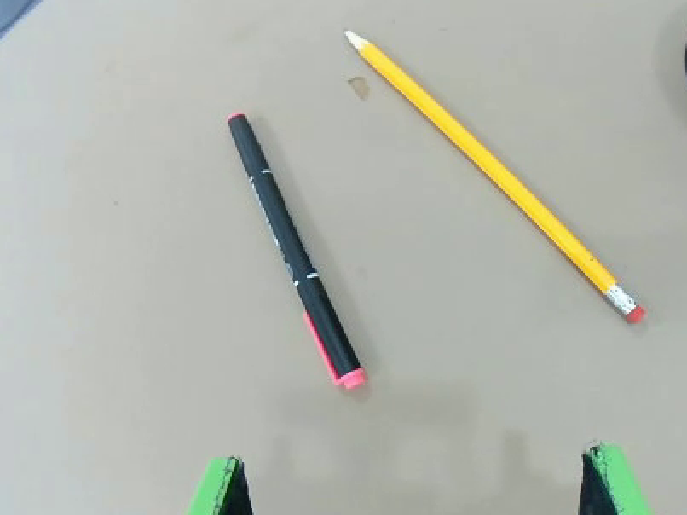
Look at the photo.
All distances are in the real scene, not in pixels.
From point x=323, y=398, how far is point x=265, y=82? 14.8 centimetres
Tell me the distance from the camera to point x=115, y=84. 30.7 centimetres
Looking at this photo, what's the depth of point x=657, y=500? 21.4 centimetres
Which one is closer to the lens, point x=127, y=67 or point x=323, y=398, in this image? point x=323, y=398
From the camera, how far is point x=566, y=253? 23.6 centimetres
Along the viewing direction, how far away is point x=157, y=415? 26.9 centimetres
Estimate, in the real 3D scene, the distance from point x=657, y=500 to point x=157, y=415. 22.1 centimetres
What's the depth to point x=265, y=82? 28.6 centimetres
